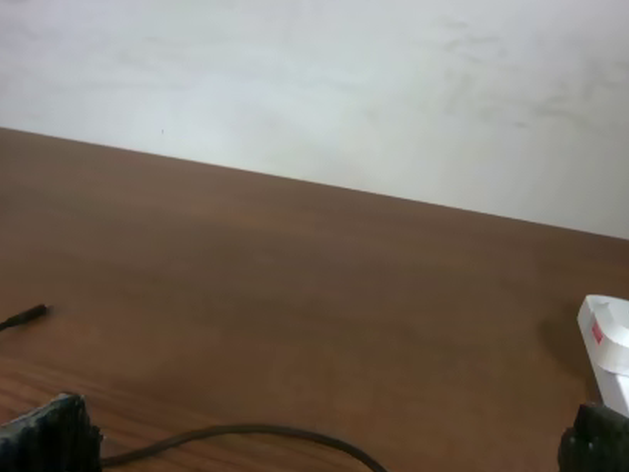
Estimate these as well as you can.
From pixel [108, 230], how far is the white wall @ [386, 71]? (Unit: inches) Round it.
13 in.
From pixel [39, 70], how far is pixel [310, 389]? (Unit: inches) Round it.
23 in.
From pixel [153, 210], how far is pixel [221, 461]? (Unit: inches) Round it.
13 in.
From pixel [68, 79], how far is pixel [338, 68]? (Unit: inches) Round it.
14 in.
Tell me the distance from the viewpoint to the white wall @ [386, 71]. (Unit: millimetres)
566 mm.
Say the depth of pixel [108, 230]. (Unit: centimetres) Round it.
50 cm.
